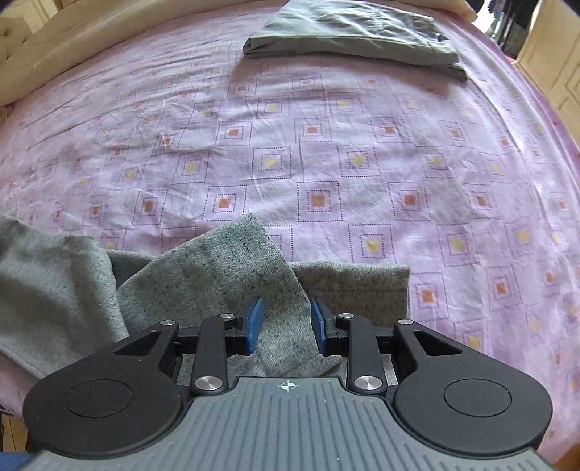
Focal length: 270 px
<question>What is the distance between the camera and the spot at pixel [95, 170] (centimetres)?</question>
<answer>Roughly 26.0 cm.</answer>
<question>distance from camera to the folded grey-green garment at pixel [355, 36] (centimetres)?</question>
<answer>Roughly 28.1 cm.</answer>
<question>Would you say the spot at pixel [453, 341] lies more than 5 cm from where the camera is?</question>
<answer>Yep.</answer>
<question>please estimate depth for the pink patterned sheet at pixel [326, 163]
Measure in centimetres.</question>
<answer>Roughly 23.3 cm.</answer>
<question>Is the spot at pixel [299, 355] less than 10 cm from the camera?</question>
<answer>Nope.</answer>
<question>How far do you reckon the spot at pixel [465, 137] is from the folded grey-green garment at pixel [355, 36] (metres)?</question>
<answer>Roughly 0.199 m.</answer>
